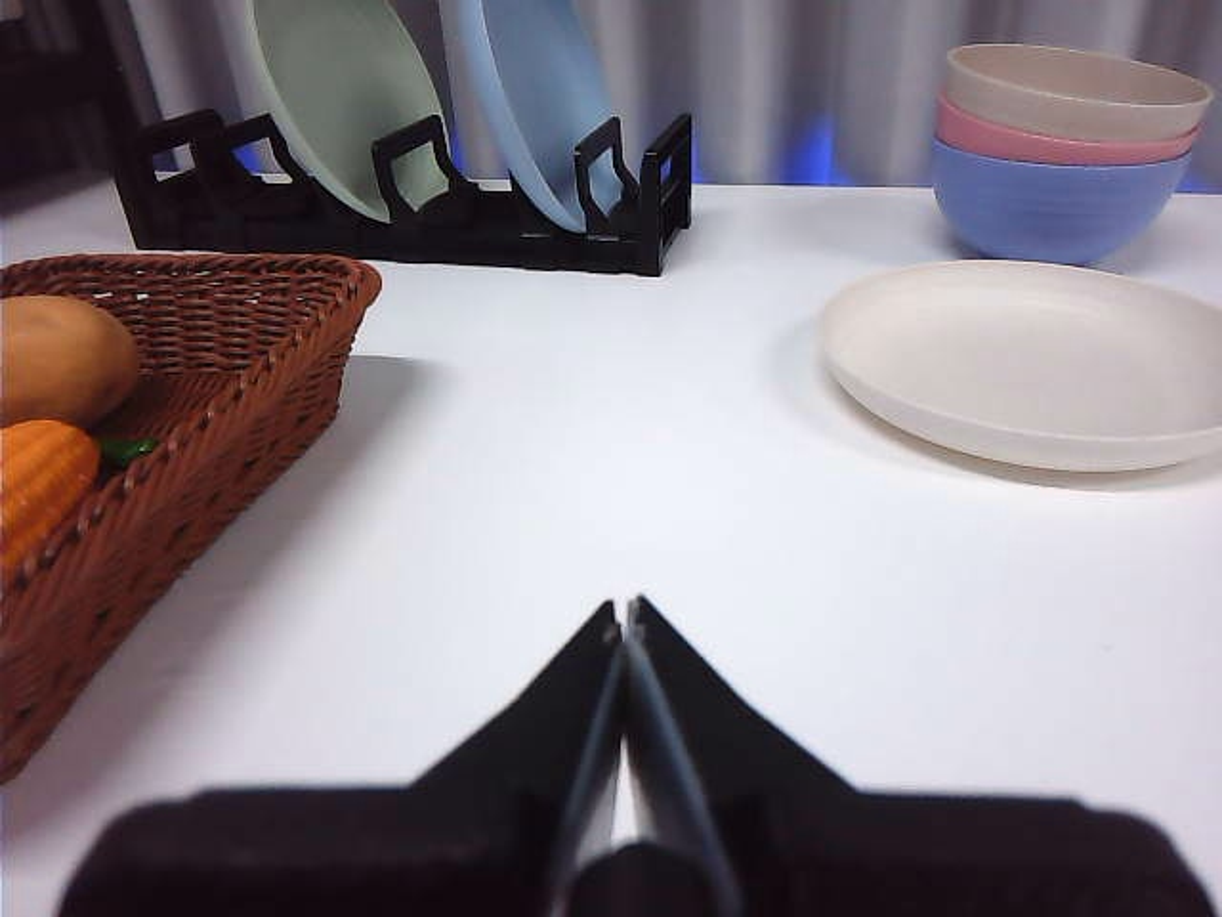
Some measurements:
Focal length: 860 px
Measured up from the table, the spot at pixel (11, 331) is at 0.071 meters.
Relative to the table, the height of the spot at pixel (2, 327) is 0.073 meters.
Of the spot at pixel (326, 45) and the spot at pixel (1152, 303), the spot at pixel (1152, 303) is lower.
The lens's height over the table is 0.200 meters.
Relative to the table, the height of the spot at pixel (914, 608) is 0.000 meters.
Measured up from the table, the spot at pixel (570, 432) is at 0.000 meters.
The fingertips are 0.109 meters off the table.
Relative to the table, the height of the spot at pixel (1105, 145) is 0.086 meters.
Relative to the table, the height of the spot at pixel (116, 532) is 0.062 meters.
